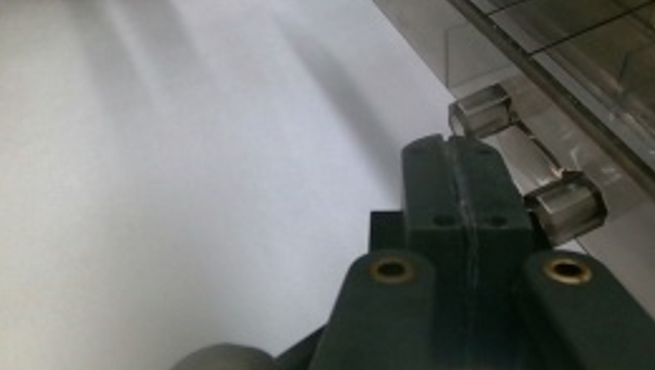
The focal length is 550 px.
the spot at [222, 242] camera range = 157 millimeters
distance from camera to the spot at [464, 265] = 77 millimeters
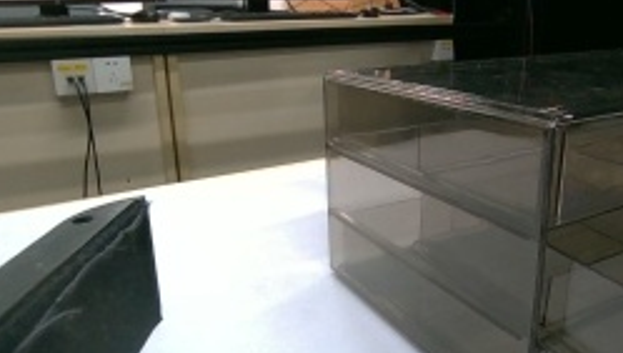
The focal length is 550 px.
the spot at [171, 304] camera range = 274 millimeters
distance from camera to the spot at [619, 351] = 178 millimeters
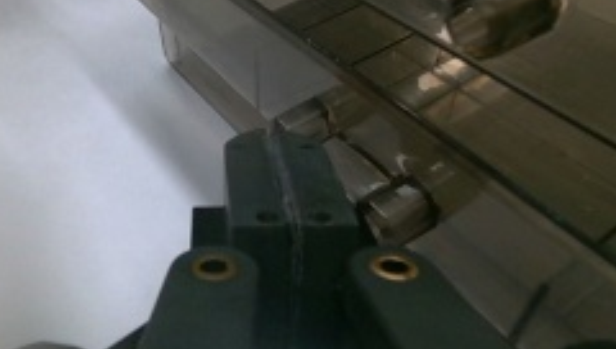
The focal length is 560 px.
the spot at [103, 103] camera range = 195 millimeters
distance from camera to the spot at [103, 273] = 149 millimeters
